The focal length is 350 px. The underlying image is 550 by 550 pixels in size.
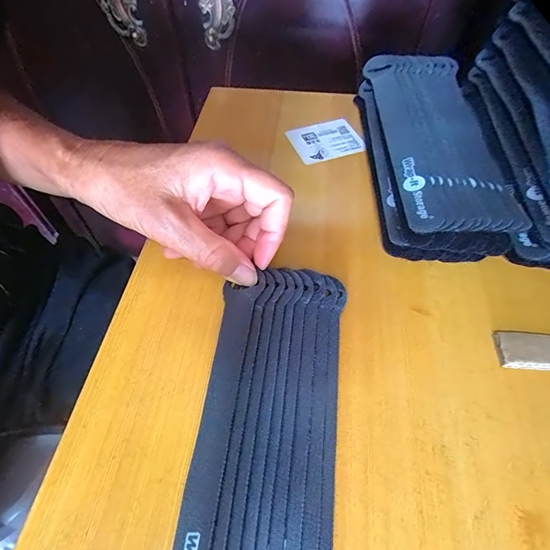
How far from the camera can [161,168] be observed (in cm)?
18.5

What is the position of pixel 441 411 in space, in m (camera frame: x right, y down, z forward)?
(0.083, 0.068, 0.174)

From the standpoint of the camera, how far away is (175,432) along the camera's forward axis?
0.169 meters

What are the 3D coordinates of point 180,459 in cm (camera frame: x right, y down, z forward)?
(-4.4, 8.6, 16.3)

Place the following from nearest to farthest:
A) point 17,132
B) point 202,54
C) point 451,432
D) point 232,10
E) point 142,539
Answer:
point 142,539, point 451,432, point 17,132, point 232,10, point 202,54

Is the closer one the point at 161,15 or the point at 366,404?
the point at 366,404

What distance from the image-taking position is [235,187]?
191mm

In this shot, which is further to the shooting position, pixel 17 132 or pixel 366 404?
pixel 17 132

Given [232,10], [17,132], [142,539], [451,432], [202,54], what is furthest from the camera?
[202,54]

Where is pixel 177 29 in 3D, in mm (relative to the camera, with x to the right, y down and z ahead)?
(-120, -301, 428)

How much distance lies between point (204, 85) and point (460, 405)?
480 millimetres

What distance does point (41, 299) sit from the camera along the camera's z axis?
1.019 feet

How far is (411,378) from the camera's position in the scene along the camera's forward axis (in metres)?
0.184

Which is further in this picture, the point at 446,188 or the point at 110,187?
the point at 446,188

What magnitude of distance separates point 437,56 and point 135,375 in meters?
0.356

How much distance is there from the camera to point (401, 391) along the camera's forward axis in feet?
0.593

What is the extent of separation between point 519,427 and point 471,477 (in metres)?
0.037

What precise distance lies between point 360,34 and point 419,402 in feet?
1.406

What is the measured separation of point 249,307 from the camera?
0.661ft

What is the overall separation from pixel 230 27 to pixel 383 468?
47.0 centimetres

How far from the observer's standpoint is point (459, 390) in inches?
7.10

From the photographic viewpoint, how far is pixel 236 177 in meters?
0.189

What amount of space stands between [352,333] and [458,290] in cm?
7.3
